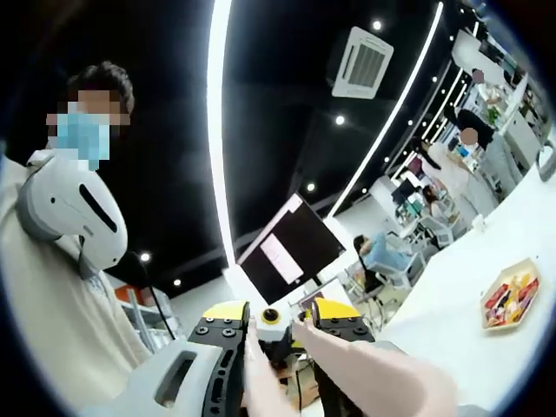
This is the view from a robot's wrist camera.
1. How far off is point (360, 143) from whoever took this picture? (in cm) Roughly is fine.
353cm.
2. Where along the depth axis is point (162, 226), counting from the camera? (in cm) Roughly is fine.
250cm.
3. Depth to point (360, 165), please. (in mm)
4058mm.
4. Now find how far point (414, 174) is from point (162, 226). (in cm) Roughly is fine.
407cm.
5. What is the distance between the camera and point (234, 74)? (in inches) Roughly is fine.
53in.
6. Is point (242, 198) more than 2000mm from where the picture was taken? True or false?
True.
